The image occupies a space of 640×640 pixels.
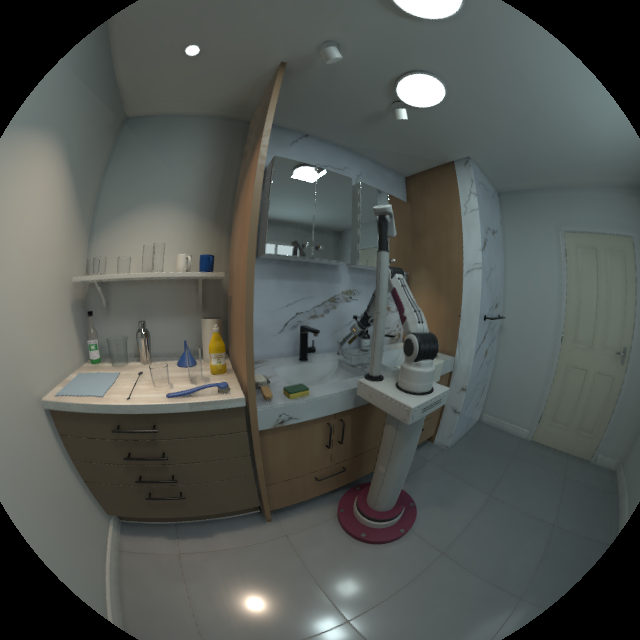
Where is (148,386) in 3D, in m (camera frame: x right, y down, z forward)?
(-0.688, 0.267, 0.676)

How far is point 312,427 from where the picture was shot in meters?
0.923

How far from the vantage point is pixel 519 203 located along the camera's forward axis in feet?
4.353

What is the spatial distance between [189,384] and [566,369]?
2.726m

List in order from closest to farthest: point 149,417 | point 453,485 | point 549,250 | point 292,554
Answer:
point 149,417 < point 292,554 < point 453,485 < point 549,250

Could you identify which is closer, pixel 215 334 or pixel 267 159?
pixel 215 334

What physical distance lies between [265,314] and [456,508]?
1.769m

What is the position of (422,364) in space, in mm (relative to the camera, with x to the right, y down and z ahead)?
(388, 168, 767)

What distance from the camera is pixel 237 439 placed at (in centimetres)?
76.6

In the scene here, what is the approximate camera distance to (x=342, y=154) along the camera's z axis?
1.400m

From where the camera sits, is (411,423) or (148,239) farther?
(148,239)

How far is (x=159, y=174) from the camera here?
857mm

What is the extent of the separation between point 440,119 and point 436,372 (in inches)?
67.65

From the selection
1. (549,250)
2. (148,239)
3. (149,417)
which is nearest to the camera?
(149,417)

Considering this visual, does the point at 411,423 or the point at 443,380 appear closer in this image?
the point at 411,423

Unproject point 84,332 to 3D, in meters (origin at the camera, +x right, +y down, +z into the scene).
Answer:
(-1.321, 0.070, 0.735)

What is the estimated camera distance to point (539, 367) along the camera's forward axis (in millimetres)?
1294

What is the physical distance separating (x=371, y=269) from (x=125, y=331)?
171.9cm

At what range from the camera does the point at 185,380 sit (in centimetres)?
79.7

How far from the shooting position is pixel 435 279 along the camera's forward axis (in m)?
1.626

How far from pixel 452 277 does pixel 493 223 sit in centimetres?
72.9

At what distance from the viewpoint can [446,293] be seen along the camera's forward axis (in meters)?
1.543

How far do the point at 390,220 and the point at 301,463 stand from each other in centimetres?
120.0
